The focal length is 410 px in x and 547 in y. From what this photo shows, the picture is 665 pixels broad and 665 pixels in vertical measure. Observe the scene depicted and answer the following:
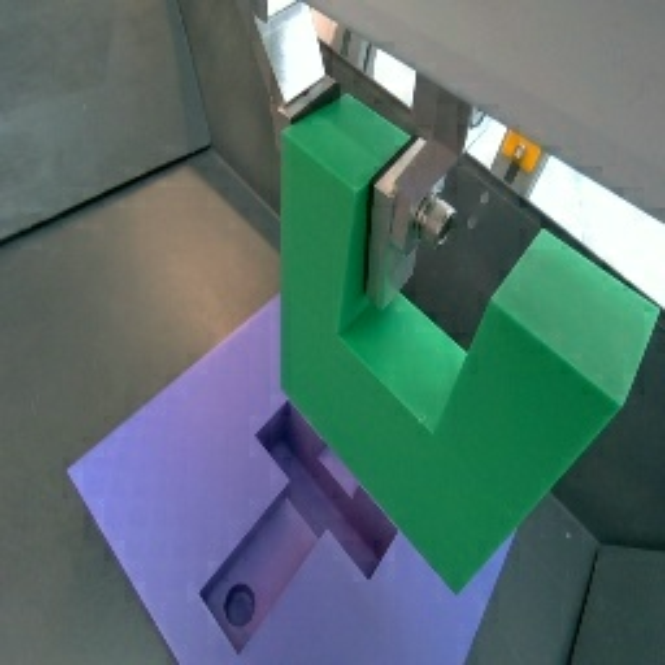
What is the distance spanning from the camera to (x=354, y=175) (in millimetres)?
110

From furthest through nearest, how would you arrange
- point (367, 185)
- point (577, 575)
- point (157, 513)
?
1. point (577, 575)
2. point (157, 513)
3. point (367, 185)

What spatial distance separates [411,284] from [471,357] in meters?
0.318

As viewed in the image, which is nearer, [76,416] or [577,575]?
[76,416]

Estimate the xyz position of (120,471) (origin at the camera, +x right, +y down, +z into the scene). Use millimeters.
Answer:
(-127, 65, 250)

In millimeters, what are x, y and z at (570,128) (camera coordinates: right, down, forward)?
(38, -24, 62)

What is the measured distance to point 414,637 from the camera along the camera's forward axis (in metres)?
0.238

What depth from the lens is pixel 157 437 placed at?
0.871ft

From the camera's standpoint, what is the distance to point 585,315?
9.2 cm

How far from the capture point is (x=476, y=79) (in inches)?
2.73

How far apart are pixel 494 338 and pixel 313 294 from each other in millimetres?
63

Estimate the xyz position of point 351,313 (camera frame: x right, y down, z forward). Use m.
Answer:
(0.009, -0.005, 0.139)

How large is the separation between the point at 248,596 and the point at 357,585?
70 millimetres

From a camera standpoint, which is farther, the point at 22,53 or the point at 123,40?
the point at 123,40

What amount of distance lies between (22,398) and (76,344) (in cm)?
5.1

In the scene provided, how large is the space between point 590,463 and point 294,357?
31.2 centimetres

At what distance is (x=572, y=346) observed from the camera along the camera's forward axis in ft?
0.286

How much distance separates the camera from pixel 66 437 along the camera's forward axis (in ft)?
1.006

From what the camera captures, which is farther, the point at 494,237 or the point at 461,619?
the point at 494,237

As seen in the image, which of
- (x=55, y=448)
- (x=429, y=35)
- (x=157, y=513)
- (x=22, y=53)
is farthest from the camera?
(x=22, y=53)

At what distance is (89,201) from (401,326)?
41.7 cm

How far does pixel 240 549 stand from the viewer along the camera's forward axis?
254 mm

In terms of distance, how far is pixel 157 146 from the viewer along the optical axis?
1.562ft
